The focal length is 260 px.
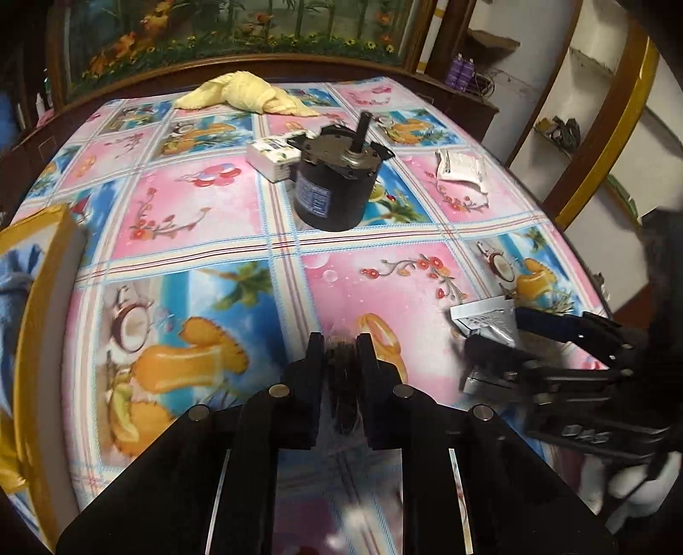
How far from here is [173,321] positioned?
13.4 cm

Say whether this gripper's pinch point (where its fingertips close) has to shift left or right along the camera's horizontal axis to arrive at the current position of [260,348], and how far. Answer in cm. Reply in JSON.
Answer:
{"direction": "left", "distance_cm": 4.3}

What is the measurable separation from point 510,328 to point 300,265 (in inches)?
6.41

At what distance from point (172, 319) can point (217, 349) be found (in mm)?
36

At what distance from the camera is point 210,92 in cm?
30.2

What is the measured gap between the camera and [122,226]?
16.4 cm

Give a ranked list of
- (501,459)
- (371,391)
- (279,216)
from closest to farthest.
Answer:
(501,459) → (371,391) → (279,216)

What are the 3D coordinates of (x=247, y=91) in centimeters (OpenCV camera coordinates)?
(-12.9, -26.8, 28.9)

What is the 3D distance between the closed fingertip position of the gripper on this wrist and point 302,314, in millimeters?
35

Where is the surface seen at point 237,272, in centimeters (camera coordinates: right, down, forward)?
(-6.5, -0.4, 16.2)

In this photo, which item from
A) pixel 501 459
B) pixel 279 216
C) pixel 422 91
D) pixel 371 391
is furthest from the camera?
pixel 422 91

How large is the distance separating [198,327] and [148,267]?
6.5cm

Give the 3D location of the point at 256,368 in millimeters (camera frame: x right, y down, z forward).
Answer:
(-44, 48, 131)

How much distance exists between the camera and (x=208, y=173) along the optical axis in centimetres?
21.8

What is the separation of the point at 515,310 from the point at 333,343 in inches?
5.74

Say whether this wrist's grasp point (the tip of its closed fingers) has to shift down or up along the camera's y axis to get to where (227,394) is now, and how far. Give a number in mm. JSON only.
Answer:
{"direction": "down", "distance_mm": 25}

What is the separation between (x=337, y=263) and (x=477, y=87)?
1638 millimetres

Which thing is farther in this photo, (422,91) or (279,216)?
(422,91)

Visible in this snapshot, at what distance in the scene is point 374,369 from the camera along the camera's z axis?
0.310 feet

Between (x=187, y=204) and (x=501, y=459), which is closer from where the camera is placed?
(x=501, y=459)

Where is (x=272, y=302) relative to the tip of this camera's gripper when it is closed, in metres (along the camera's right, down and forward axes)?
(-0.039, -0.021, 0.025)

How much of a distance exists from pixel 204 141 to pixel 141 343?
9.74 inches

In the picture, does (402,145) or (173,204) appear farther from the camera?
(402,145)

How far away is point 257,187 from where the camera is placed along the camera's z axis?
21.4 centimetres

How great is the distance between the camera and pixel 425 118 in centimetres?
36.8

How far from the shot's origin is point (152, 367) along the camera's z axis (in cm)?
11.5

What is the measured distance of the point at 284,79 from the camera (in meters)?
0.46
